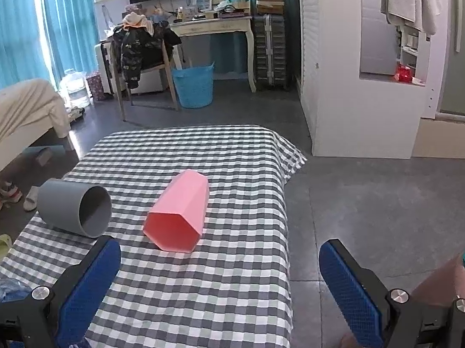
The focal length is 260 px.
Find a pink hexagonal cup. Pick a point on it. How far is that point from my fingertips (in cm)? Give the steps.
Where the fingertips would meet: pixel (223, 238), depth ≈ 12.9 cm
Pink hexagonal cup: pixel (174, 223), depth ≈ 26.6 cm
Forward = object depth − fingertip depth = 26.6 − 12.9 = 13.7 cm
Right of the fingertips ≈ -4.9 cm
Down from the fingertips ≈ 2.3 cm
Distance = √(forward² + right² + down²) = √(13.7² + (-4.9)² + 2.3²) = 14.7 cm
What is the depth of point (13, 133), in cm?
115.1
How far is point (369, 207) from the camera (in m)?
0.980
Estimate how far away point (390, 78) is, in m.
1.032
